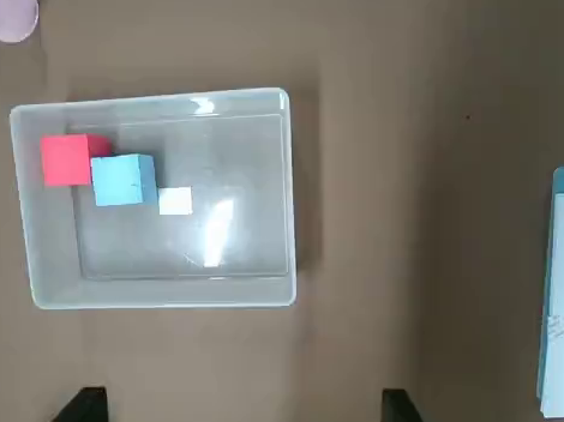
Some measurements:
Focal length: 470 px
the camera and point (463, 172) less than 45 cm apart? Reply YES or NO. NO
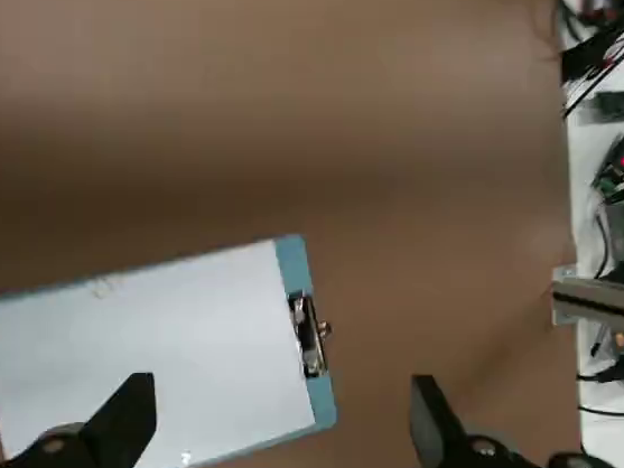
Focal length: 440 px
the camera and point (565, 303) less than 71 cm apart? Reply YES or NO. YES
